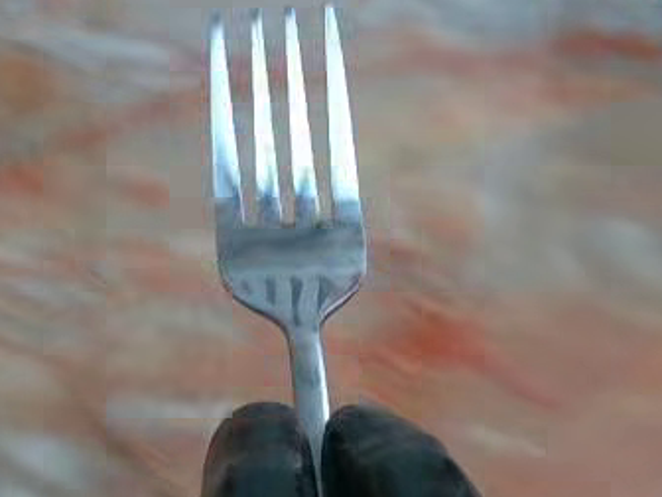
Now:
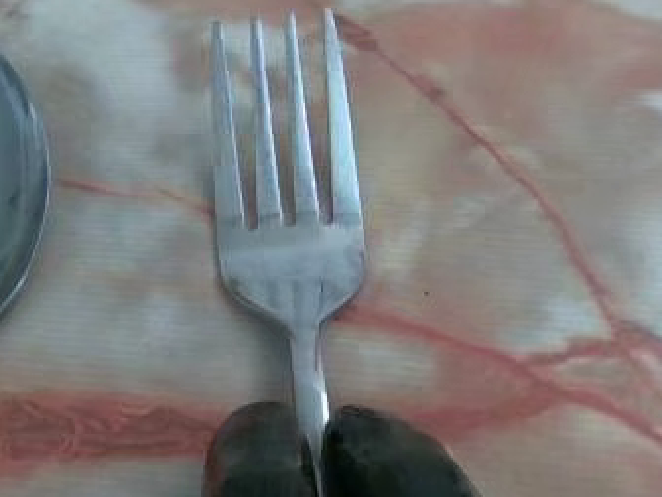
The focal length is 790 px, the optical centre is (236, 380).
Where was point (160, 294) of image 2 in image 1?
out of view
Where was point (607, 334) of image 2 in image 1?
out of view
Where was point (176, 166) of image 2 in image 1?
out of view
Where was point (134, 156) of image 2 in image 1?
out of view
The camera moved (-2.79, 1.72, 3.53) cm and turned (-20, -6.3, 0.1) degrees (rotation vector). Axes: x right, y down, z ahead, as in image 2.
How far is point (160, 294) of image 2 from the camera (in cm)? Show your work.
In image 1: out of view, so can't triangulate
Depth ~ 12.8 cm
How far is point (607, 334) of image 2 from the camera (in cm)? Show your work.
In image 1: out of view, so can't triangulate
Depth ~ 11.5 cm
